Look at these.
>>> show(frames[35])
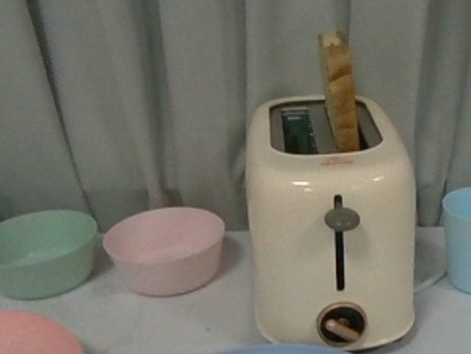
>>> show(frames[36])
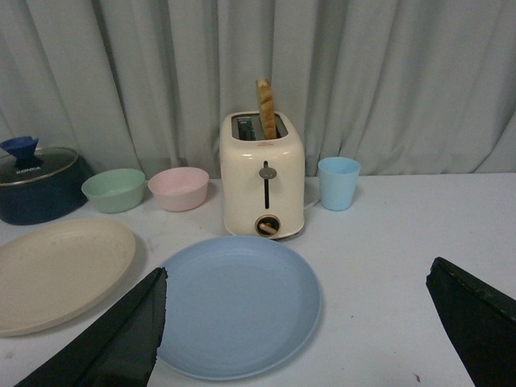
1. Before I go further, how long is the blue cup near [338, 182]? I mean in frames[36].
about 10.5 centimeters
